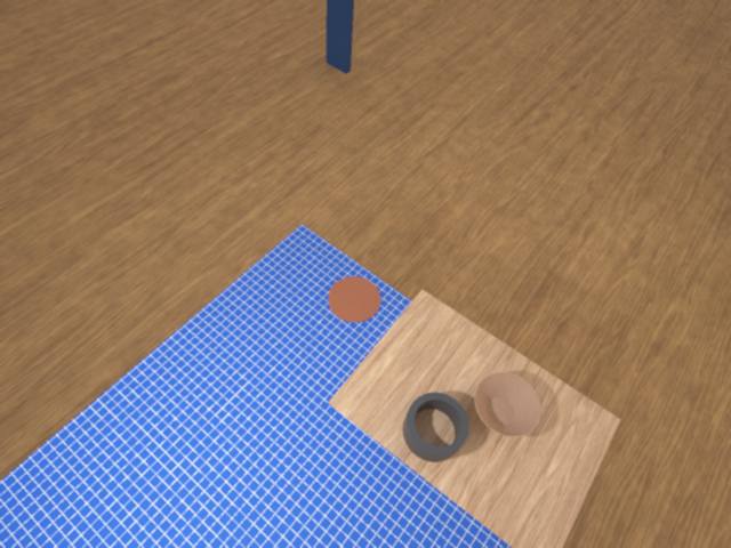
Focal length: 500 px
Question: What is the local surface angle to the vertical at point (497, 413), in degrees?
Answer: 89 deg

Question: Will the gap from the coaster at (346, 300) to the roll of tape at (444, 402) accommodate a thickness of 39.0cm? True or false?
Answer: false

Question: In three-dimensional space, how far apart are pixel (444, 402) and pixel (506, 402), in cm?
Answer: 12.7cm

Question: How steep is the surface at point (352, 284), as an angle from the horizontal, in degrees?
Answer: 0 deg

